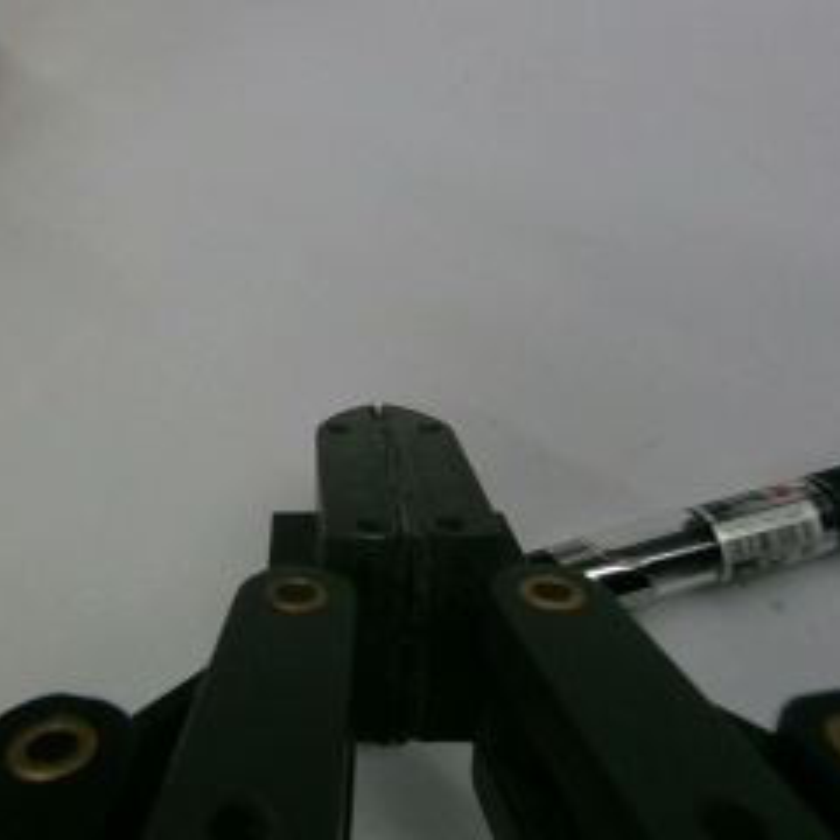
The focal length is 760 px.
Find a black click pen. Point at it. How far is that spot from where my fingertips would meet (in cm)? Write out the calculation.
Where the fingertips would meet: at (374, 463), depth ~ 11.2 cm
Black click pen: at (726, 540), depth ~ 11.1 cm
Ahead = object depth - fingertip depth = 11.1 - 11.2 = -0.1 cm
Right of the fingertips ~ 5.2 cm
Down from the fingertips ~ 1.1 cm
Total distance = sqrt(ahead**2 + right**2 + down**2) = sqrt((-0.1)**2 + 5.2**2 + 1.1**2) = 5.3 cm
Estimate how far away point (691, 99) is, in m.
0.171
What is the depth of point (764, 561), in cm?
11.1
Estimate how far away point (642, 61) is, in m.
0.179
